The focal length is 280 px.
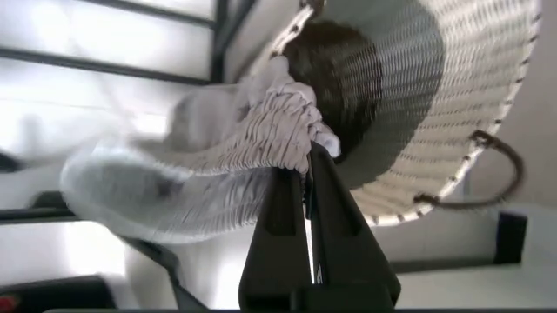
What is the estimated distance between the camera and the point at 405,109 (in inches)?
23.96

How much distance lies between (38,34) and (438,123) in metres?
0.817

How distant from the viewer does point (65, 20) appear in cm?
58.8

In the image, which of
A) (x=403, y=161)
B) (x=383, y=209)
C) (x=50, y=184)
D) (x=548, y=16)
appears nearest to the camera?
(x=383, y=209)

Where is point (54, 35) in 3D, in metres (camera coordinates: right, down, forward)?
(-0.472, -0.255, 0.585)

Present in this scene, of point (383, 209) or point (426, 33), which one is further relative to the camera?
point (426, 33)

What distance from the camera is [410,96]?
1.999 feet

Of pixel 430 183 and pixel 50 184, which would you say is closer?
pixel 430 183

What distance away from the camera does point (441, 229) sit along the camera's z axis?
974mm

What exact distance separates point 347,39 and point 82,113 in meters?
0.619

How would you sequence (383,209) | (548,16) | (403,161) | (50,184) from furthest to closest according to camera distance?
(548,16) → (50,184) → (403,161) → (383,209)

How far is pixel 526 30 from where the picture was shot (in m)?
0.425

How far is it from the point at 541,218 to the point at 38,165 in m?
1.331

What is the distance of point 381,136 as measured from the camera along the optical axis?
0.627m

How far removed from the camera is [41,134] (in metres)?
0.601

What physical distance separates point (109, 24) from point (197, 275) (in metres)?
0.645

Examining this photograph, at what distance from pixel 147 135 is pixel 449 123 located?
0.635 metres

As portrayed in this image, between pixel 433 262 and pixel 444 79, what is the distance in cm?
68.3

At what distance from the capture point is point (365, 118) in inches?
27.95

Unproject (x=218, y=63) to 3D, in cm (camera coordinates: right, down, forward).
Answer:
(-14.5, -22.7, 68.7)

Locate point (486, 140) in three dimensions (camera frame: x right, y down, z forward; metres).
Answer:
(0.296, -0.021, 0.390)

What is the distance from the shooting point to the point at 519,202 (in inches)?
33.73

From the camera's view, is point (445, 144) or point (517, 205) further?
point (517, 205)
